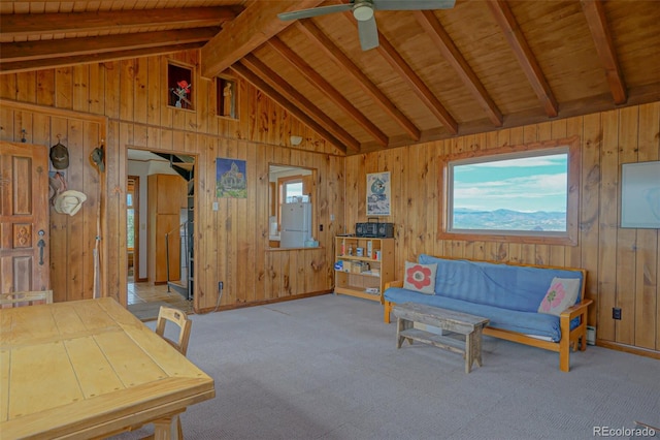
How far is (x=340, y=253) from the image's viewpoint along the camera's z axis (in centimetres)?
640

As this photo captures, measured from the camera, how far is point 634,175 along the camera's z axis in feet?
12.0

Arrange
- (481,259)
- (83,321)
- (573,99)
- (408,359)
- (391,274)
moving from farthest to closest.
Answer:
(391,274) > (481,259) > (573,99) > (408,359) > (83,321)

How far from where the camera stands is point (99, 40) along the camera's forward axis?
3777 millimetres

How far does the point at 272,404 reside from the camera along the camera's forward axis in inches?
101

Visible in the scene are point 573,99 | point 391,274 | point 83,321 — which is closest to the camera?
point 83,321

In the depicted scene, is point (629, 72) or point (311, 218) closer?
point (629, 72)

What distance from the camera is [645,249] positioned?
3.61 m

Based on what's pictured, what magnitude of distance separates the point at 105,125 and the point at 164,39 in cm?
119

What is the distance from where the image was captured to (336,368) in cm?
319

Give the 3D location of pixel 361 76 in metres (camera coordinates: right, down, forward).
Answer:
(0.39, -1.77, 4.59)

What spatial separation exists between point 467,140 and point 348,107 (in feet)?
5.63

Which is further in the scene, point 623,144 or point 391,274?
point 391,274

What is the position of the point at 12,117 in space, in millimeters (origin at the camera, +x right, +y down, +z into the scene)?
(-3290, -1065, 3838)

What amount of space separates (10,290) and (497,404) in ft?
15.0

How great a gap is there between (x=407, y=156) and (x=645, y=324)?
346 cm

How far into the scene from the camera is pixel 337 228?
6.62 metres

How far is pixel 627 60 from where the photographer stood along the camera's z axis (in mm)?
3420

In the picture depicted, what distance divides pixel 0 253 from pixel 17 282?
0.32 m

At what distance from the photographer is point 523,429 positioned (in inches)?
90.1

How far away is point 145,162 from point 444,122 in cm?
574

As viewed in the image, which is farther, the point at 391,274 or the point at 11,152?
the point at 391,274

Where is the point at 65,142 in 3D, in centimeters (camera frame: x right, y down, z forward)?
(-300, -88, 419)
